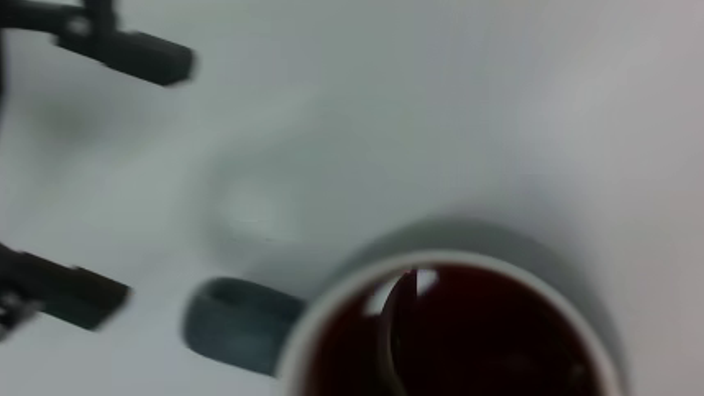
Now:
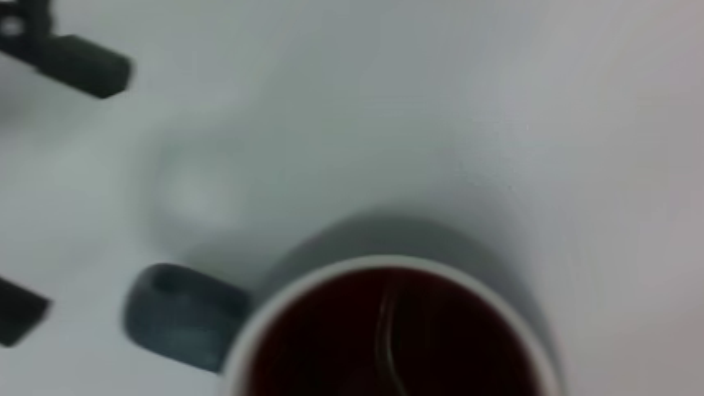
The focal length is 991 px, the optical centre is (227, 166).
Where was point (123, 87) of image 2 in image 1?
[187, 76]
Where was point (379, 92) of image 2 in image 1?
[439, 83]
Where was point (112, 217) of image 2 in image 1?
[184, 222]
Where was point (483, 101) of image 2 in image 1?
[543, 84]
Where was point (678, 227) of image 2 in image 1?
out of view
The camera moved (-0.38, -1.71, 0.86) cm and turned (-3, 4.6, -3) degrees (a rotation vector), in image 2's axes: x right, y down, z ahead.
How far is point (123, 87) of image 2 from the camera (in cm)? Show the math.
In image 1: (187, 76)
Lens distortion: small
With the camera's turn undone = (187, 76) rotated by (3, -4.6, 3) degrees = (113, 19)
Disparity in y = 19 - 87 = -68 px
Pixels from centre = 19 - 166 = -147 px
Depth = (focal length * move down - pixels from centre * move ahead) / disparity = (991 * (-1.71) - (-147) * 0.86) / (-68) = (-1694.61 - (-126.42)) / (-68) = -1568.19 / (-68) = 23.1 cm
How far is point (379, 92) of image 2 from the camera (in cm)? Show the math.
In image 1: (439, 83)
Lens distortion: small
With the camera's turn undone = (439, 83) rotated by (3, -4.6, 3) degrees = (363, 41)
Disparity in y = 41 - 92 = -51 px
Pixels from centre = 41 - 166 = -125 px
Depth = (focal length * move down - pixels from centre * move ahead) / disparity = (991 * (-1.71) - (-125) * 0.86) / (-51) = (-1694.61 - (-107.5)) / (-51) = -1587.11 / (-51) = 31.1 cm
